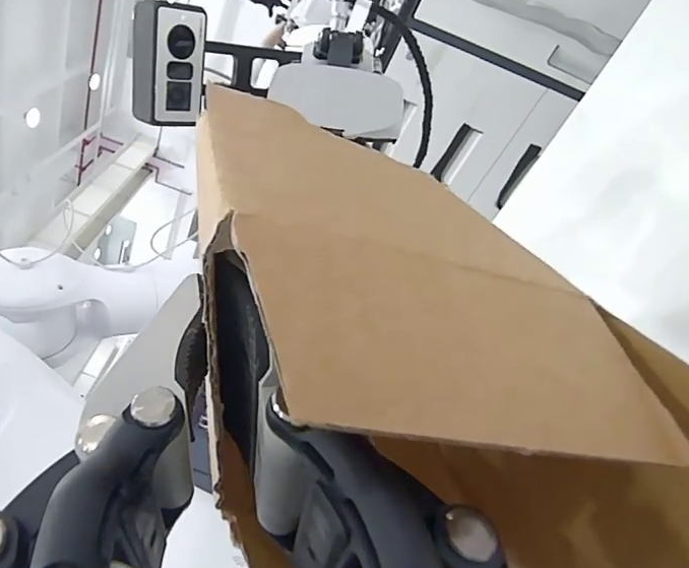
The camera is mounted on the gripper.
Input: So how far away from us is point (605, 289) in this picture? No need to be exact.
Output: 50 centimetres
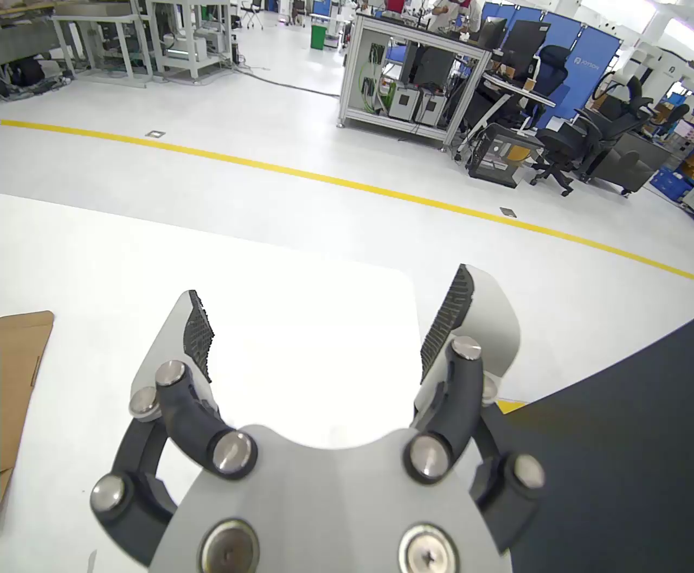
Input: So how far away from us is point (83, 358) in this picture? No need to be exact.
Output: 29 centimetres
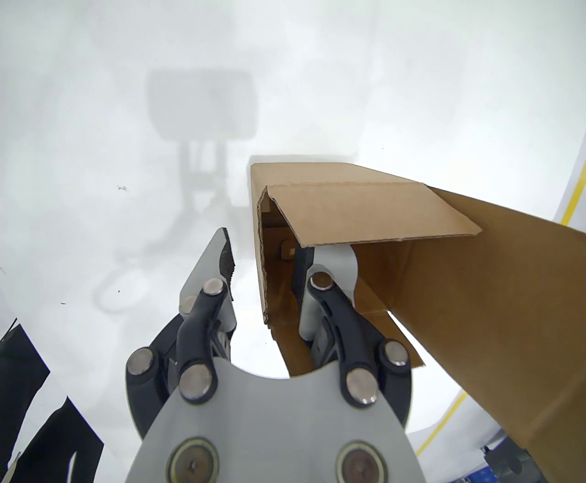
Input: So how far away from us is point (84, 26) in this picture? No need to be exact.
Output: 12 centimetres
